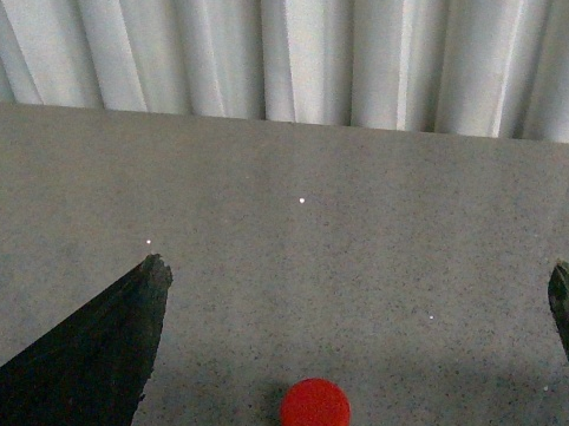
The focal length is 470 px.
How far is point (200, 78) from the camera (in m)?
0.69
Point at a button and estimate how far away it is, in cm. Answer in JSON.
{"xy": [315, 413], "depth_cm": 24.8}
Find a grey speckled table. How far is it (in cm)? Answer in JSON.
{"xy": [429, 202], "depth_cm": 55.0}
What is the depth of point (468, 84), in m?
0.65
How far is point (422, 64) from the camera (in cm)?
66.9
